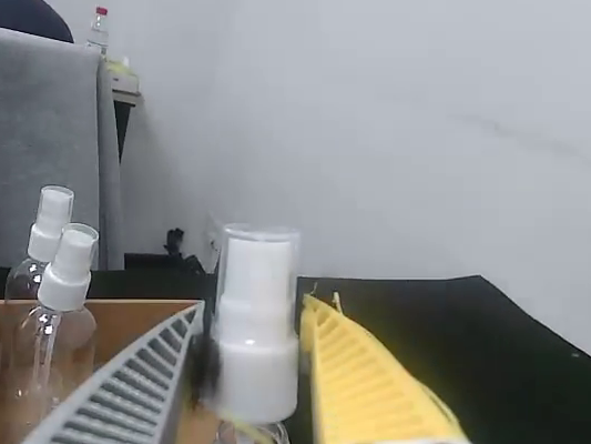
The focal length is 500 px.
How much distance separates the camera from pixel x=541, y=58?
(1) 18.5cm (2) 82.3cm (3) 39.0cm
2
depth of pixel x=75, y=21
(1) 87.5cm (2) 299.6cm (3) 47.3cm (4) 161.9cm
4
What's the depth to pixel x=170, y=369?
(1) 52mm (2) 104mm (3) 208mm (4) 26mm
2
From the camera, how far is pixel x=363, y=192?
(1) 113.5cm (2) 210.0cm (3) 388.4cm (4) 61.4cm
1
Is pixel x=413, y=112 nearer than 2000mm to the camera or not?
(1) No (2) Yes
2
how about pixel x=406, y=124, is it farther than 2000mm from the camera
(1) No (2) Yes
1
